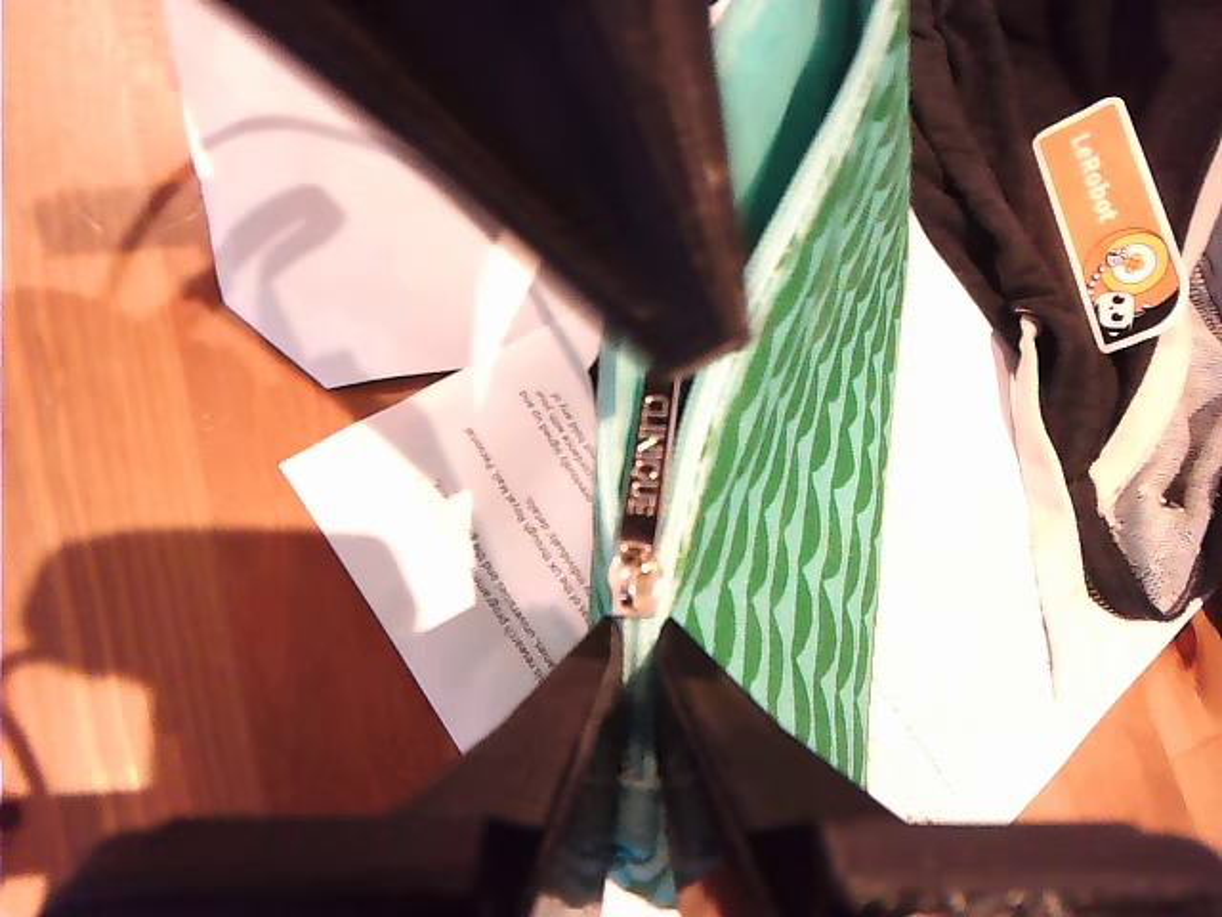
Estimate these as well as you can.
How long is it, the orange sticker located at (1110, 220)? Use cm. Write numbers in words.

Ten centimetres

